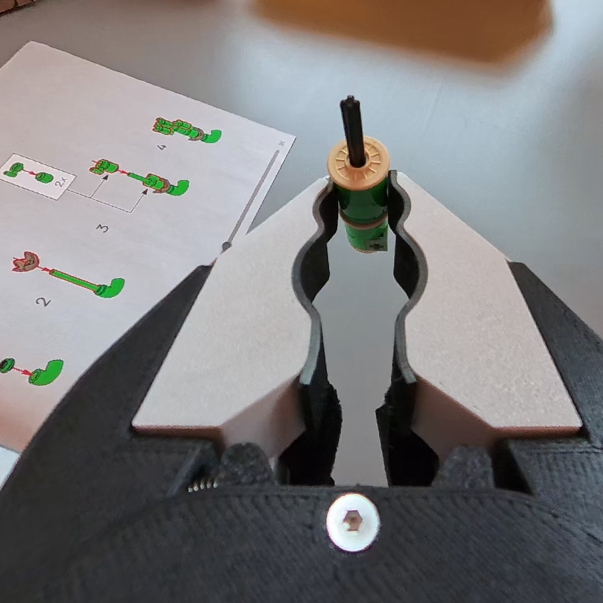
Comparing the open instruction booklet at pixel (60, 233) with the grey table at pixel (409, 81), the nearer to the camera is the open instruction booklet.
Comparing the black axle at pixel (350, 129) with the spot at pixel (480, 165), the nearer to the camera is the black axle at pixel (350, 129).
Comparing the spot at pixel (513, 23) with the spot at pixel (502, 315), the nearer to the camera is the spot at pixel (502, 315).
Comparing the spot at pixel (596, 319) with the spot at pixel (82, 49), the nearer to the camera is the spot at pixel (596, 319).
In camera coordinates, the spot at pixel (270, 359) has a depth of 8 cm.
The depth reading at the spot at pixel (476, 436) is 7 cm.
